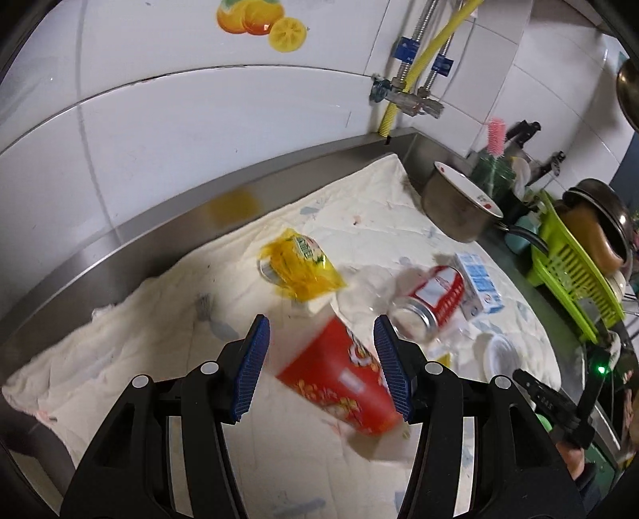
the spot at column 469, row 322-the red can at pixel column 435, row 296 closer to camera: red can at pixel column 435, row 296
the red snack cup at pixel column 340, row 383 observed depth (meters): 0.165
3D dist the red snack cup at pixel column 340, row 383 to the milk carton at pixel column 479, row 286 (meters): 0.273
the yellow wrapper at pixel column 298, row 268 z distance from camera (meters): 0.250
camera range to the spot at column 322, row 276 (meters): 0.253
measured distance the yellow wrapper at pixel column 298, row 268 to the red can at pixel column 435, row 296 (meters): 0.153
